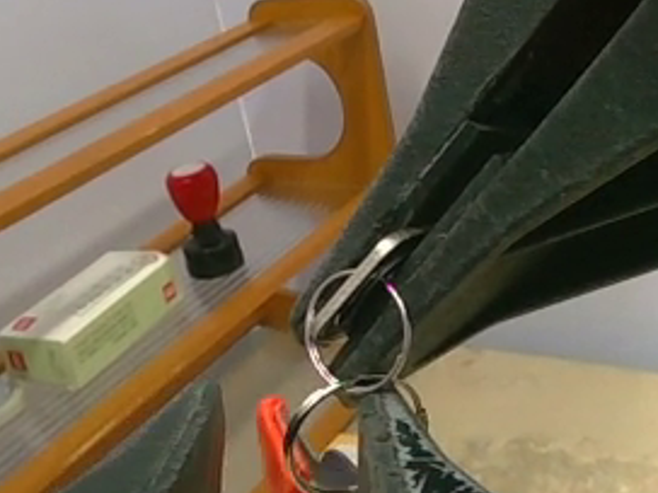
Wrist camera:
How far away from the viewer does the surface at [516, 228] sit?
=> 4.9 inches.
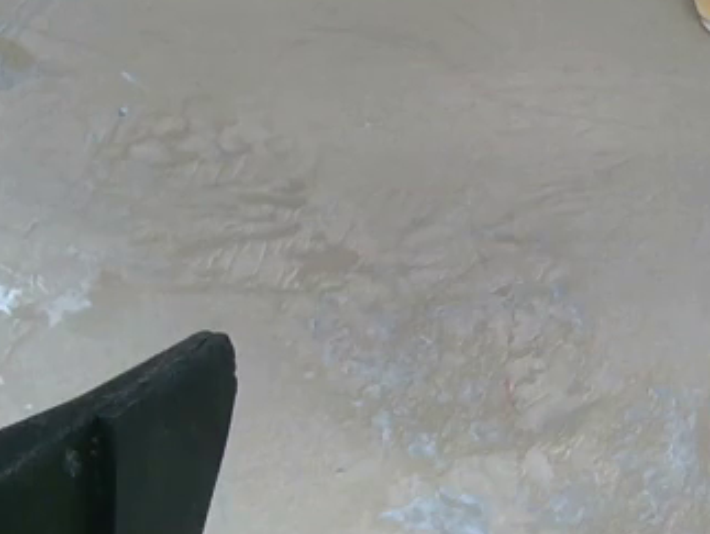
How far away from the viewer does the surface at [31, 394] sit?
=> 11.0 inches.
